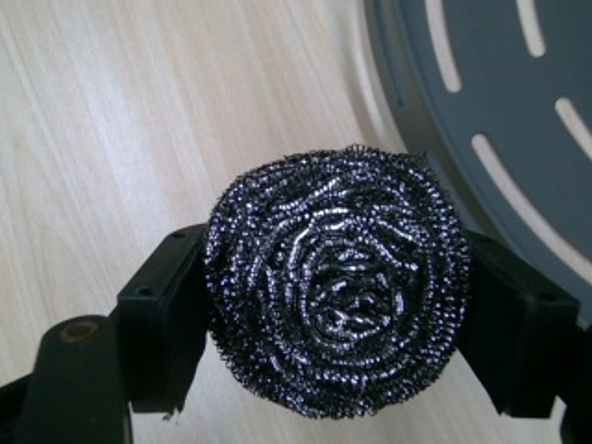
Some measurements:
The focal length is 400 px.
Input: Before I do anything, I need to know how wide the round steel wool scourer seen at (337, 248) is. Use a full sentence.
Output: The real-world width of the round steel wool scourer seen at (337, 248) is close to 4.5cm.
